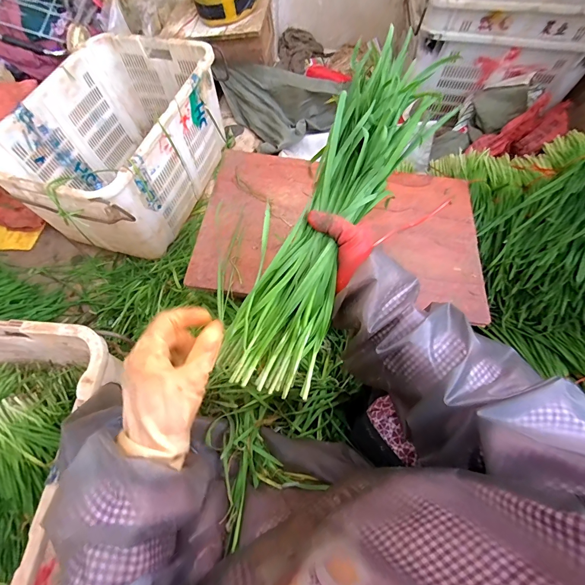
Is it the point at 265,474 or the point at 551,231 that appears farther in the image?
the point at 551,231

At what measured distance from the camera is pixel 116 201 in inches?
31.62

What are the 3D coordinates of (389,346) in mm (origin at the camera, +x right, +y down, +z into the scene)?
(108, 60, 363)

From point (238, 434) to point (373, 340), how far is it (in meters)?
0.249

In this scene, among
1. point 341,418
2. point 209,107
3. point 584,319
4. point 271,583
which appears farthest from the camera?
point 209,107

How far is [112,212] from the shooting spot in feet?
2.701

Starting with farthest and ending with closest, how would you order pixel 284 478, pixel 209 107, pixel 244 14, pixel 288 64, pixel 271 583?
pixel 288 64 > pixel 244 14 > pixel 209 107 > pixel 284 478 > pixel 271 583

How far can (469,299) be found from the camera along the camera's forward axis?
66.2 centimetres

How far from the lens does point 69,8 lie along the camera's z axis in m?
1.291

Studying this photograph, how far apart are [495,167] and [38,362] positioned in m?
1.398

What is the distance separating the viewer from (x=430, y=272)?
68.3 cm

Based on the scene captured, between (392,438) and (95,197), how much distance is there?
80.9 centimetres

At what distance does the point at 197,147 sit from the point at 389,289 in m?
0.994

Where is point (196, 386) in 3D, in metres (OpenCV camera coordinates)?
(-0.086, 0.084, 0.294)

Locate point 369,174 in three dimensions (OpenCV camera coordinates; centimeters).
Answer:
(8.8, -13.5, 37.5)

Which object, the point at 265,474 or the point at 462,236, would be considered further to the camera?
the point at 462,236

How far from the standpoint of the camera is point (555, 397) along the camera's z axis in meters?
0.305

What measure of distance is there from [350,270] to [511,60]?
4.534ft

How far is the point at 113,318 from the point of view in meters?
1.013

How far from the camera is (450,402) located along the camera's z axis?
0.321m

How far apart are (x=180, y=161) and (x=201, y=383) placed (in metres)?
0.906

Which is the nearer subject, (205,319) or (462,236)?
(205,319)

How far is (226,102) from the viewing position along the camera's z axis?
139.9 cm
